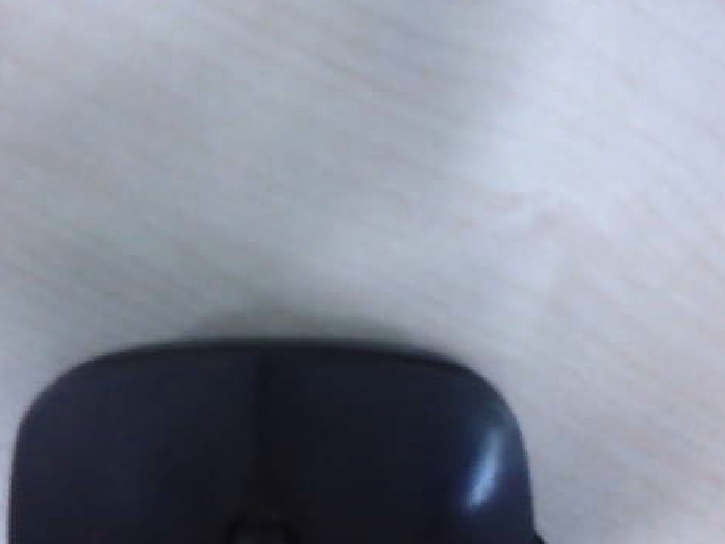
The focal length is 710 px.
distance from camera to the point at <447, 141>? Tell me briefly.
82 millimetres, roughly.
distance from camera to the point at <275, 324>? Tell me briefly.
92 millimetres, roughly.
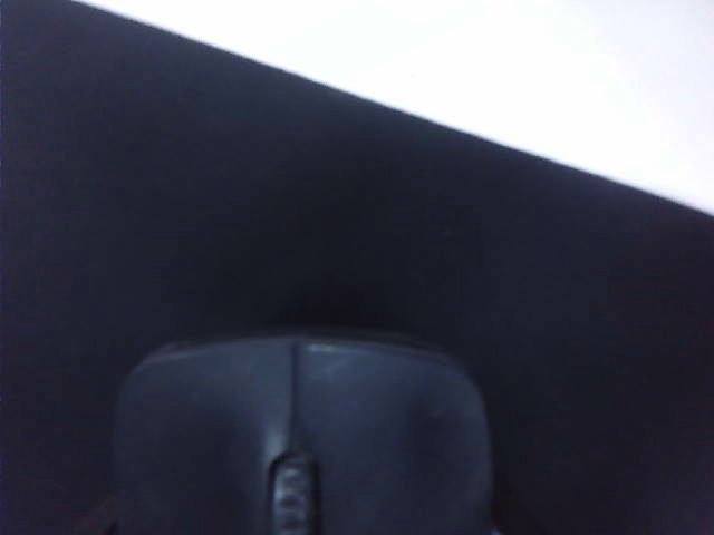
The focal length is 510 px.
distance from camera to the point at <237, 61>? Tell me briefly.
127 millimetres, roughly.
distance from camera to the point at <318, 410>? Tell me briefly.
78 millimetres, roughly.
